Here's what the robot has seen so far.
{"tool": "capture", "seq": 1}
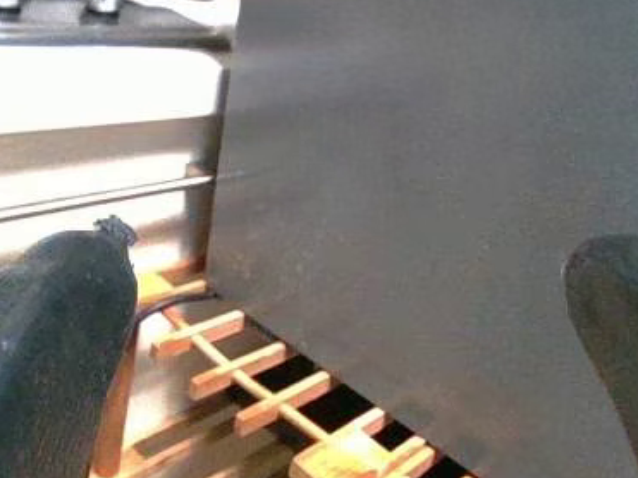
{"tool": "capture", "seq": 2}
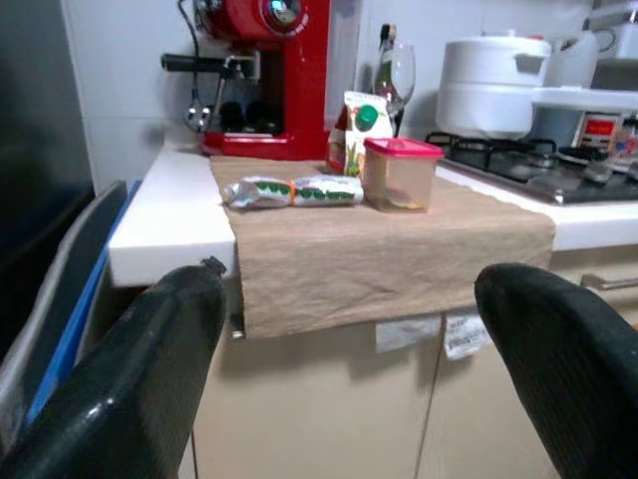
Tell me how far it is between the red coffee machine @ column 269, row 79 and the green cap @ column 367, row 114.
273 millimeters.
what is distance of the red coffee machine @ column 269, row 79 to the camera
727 millimeters.
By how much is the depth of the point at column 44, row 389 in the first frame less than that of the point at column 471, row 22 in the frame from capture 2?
858 millimeters.
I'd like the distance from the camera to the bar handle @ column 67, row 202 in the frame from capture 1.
462 millimeters.
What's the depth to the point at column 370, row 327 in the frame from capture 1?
463 millimeters.
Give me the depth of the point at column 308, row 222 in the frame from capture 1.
497 millimeters.
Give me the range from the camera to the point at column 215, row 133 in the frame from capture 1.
512 millimeters.
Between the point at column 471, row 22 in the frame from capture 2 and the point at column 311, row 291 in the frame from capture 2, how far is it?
864 millimeters.
